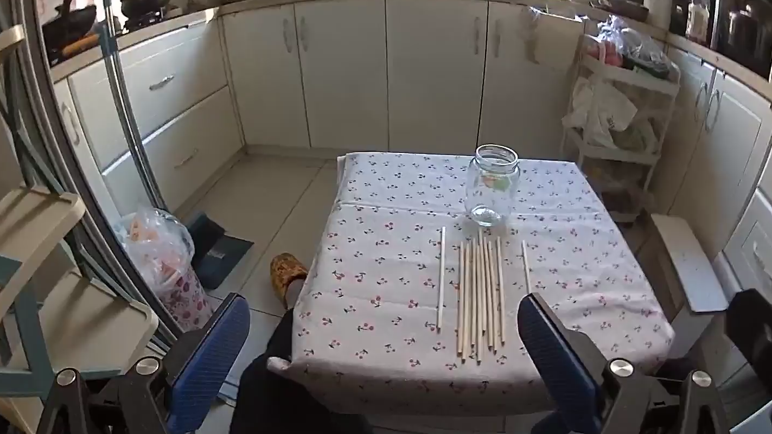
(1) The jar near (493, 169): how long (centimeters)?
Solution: 13.2 cm
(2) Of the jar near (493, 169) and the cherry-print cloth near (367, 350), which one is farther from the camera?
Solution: The jar
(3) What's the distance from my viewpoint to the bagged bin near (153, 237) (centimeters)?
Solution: 70.5 cm
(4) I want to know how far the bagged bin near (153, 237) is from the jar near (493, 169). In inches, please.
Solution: 31.2 in
